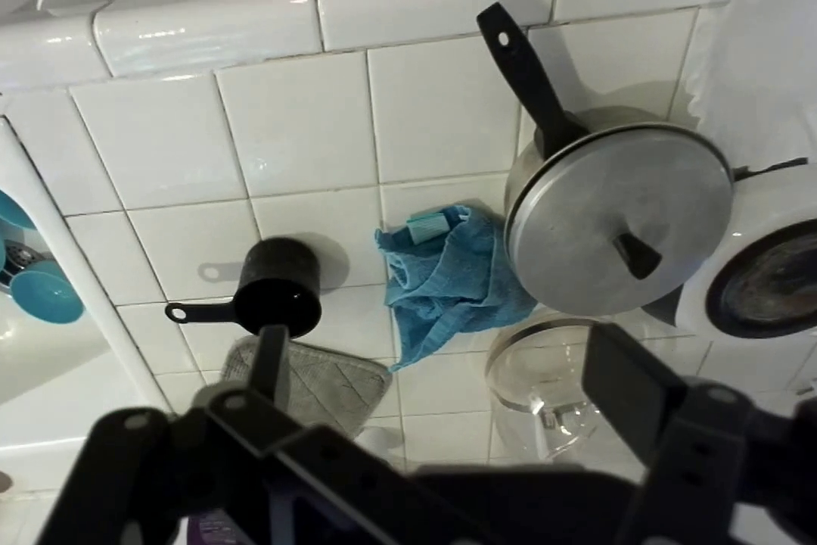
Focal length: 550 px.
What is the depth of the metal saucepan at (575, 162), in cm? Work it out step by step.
Physical size ≈ 13.0 cm
Edge pixels: (511, 262), (612, 107)
Size in pixels = √((612 − 511)² + (262 − 107)²) = 185 px
Distance = focal length × physical size / size in pixels = 550 × 13.0 / 185 = 38.6 cm
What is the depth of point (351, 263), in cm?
51.9
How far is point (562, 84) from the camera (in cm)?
40.2
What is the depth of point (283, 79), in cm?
40.3
